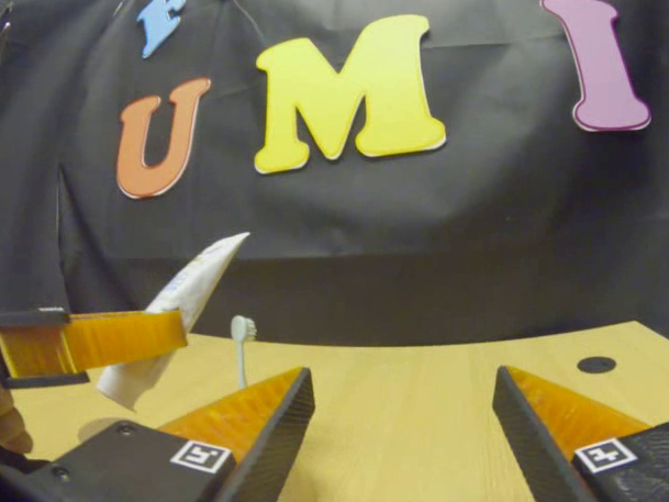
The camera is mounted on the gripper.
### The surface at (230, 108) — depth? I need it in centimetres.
67.3cm

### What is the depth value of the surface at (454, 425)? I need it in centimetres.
30.7cm

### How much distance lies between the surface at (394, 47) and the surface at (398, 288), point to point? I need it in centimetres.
48.1cm

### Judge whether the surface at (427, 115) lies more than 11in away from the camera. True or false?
true

